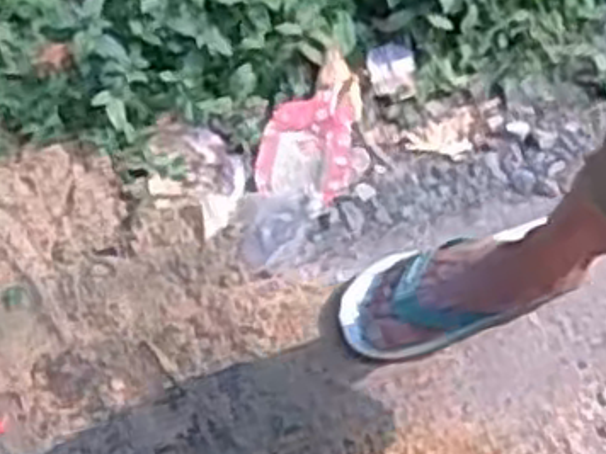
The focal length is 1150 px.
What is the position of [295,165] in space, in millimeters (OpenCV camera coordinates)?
(-9, -71, 1334)

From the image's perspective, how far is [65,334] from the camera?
1.207m

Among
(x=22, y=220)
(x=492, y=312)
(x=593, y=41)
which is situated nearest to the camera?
(x=492, y=312)

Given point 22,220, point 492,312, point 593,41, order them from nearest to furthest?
point 492,312
point 22,220
point 593,41

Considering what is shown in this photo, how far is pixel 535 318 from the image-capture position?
1.229m

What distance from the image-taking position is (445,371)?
119.7 centimetres

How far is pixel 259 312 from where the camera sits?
122.2cm

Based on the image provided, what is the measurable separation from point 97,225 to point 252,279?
19.2cm

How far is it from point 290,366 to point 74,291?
0.252 m

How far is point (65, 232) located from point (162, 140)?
15.8cm

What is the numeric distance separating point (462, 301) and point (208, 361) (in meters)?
0.263

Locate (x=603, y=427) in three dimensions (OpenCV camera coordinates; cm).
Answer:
(29.5, 19.7, 117.3)

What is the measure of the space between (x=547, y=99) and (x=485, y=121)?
3.30 inches

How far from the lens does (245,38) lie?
1320 mm

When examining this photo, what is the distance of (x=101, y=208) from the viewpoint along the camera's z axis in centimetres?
129.9

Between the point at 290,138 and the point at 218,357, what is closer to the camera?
the point at 218,357

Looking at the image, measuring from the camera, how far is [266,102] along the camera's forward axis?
53.06 inches

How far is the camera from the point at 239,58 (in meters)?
1.322

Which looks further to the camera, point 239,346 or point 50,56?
point 50,56

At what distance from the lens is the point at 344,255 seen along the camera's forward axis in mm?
1278

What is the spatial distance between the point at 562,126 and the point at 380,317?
15.30 inches

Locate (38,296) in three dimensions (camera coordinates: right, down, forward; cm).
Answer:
(-28.7, 7.6, 123.7)
